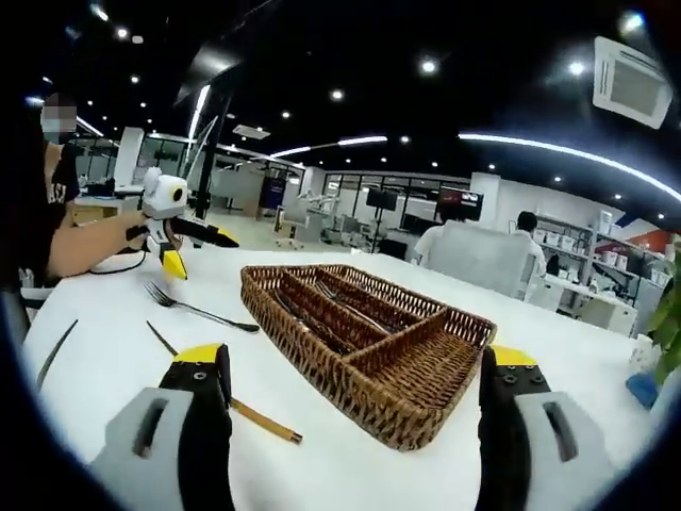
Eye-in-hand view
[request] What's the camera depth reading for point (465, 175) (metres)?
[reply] Around 5.09 m
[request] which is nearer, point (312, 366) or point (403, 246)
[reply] Point (312, 366)
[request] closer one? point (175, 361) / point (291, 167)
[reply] Point (175, 361)
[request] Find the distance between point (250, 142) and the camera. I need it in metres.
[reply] Around 5.15 m
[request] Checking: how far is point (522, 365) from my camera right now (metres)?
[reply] Around 0.07 m
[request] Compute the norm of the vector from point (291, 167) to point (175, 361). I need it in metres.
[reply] Around 6.07 m
